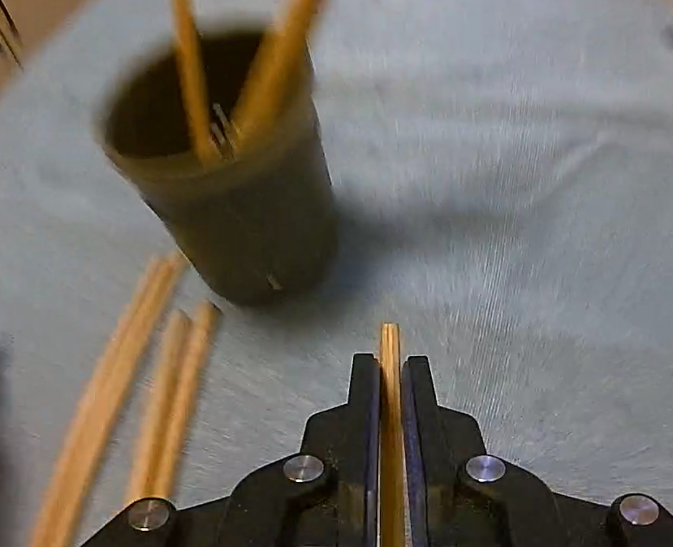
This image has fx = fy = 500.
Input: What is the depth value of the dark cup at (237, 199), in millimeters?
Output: That's 165 millimeters.
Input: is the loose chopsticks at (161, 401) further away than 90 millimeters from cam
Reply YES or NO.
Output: YES.
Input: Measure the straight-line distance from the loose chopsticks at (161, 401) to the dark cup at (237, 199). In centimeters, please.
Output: ~10.5 centimeters
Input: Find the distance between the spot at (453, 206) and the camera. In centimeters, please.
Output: The depth is 23.8 centimeters.
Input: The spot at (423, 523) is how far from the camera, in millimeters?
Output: Around 73 millimeters.
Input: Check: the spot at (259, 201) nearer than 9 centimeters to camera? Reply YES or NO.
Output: NO.
